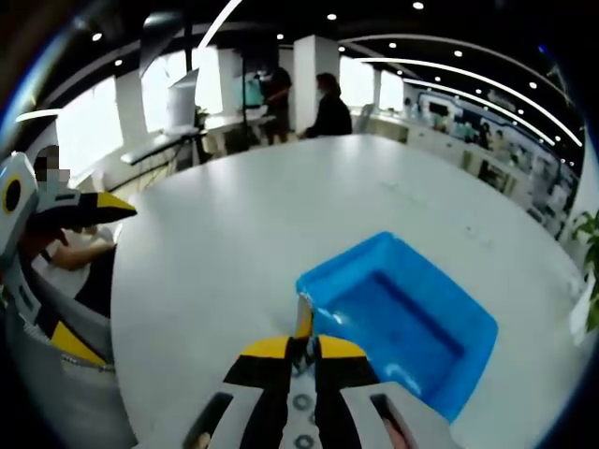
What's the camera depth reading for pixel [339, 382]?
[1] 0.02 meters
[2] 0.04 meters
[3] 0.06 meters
[3]
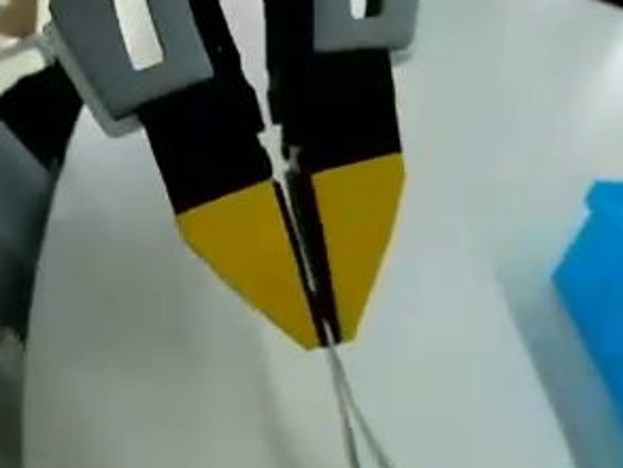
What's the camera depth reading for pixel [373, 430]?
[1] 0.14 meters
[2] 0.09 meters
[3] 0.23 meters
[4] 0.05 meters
[1]
